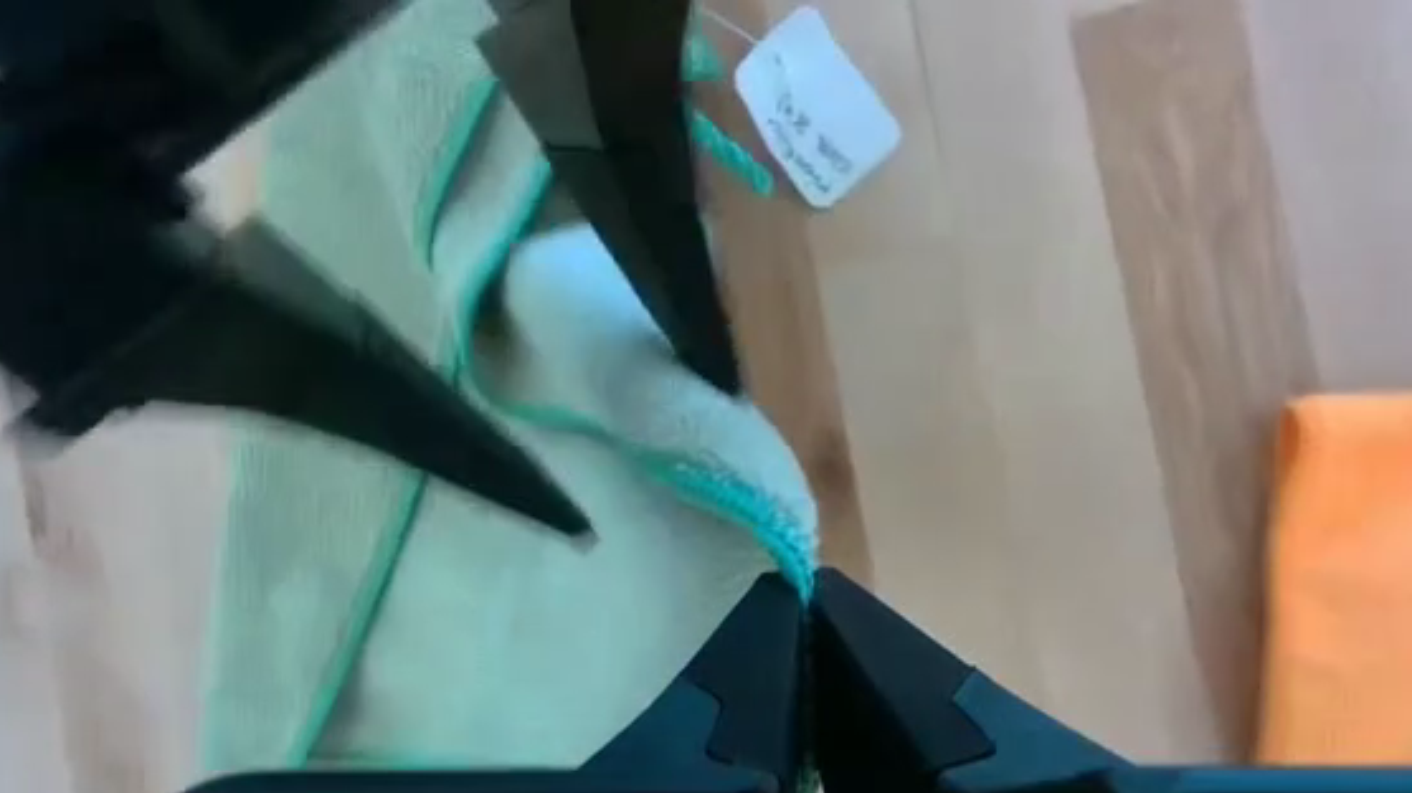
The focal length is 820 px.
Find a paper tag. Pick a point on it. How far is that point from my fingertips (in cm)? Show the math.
Where the fingertips would meet: pixel (796, 608), depth ≈ 11.0 cm
Paper tag: pixel (822, 117), depth ≈ 25.5 cm
Ahead = object depth - fingertip depth = 25.5 - 11.0 = 14.5 cm
Right of the fingertips ≈ 2.2 cm
Down from the fingertips ≈ -12.7 cm
Distance = sqrt(ahead^2 + right^2 + down^2) = sqrt(14.5^2 + 2.2^2 + (-12.7)^2) = 19.4 cm
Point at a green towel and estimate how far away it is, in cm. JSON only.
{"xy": [439, 642], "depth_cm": 27.7}
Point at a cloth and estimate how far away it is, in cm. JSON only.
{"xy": [1398, 543], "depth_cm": 21.3}
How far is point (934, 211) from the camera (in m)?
0.249
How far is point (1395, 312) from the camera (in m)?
0.228
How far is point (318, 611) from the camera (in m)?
0.284
